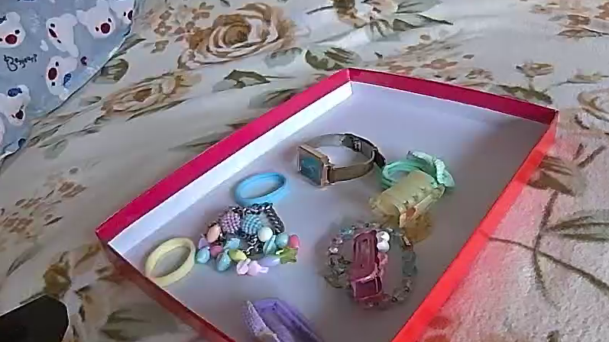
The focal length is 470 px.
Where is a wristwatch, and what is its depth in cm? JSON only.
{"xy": [315, 163], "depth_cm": 33.6}
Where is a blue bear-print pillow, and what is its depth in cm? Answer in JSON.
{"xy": [56, 12], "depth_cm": 60.2}
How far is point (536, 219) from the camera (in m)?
0.285
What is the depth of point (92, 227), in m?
0.351
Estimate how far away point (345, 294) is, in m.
0.258
